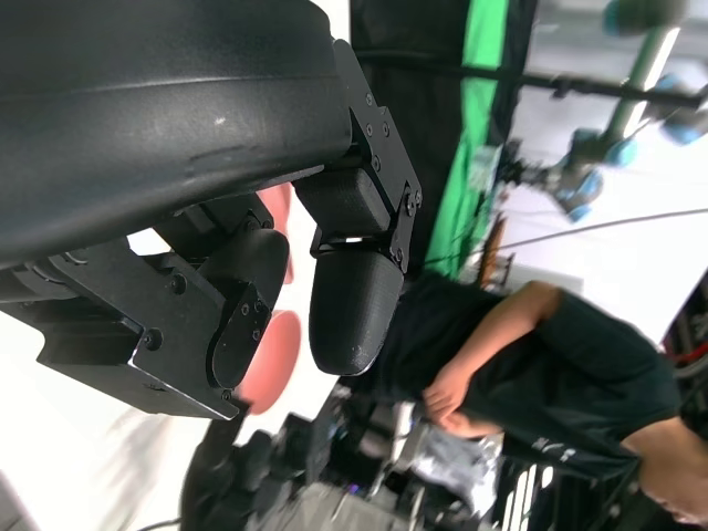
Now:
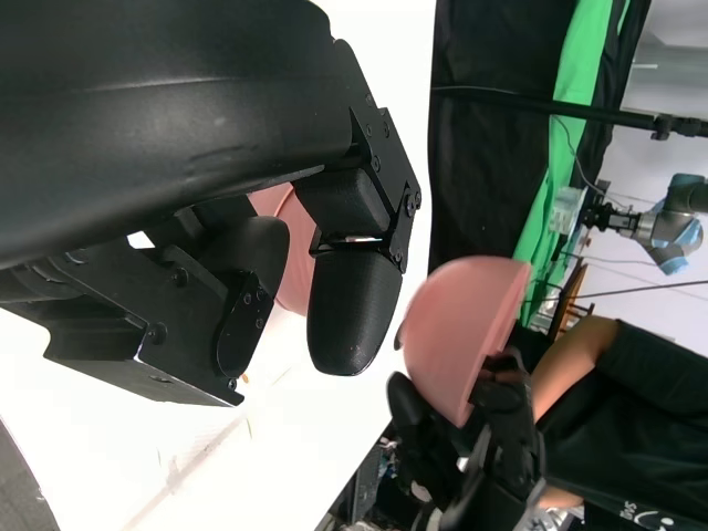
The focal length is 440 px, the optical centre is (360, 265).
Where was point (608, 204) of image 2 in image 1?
[522, 159]
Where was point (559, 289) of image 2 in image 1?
[482, 242]
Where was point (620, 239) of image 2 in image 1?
[533, 192]
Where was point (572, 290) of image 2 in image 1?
[494, 242]
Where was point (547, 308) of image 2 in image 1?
[473, 261]
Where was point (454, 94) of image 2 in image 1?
[373, 60]
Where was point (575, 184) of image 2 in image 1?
[492, 142]
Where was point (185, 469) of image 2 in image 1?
[145, 443]
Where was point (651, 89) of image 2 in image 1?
[551, 48]
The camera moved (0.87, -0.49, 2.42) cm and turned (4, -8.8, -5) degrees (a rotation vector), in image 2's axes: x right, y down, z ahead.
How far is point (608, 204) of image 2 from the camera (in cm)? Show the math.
Match in image 1: (522, 159)
Lens distortion: small
With the camera's turn undone = (522, 159) rotated by (-4, 8.8, 5) degrees = (609, 203)
Parallax in x = 609 - 608 = 1 px, too small to triangulate
Estimated depth ~ 131.7 cm
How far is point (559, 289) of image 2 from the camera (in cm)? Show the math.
Match in image 1: (482, 242)
Lens distortion: small
With the camera's turn undone = (482, 242) rotated by (-4, 8.8, 5) degrees = (559, 287)
Parallax in y = 287 - 289 = -2 px, too small to triangulate
Estimated depth ~ 138.5 cm
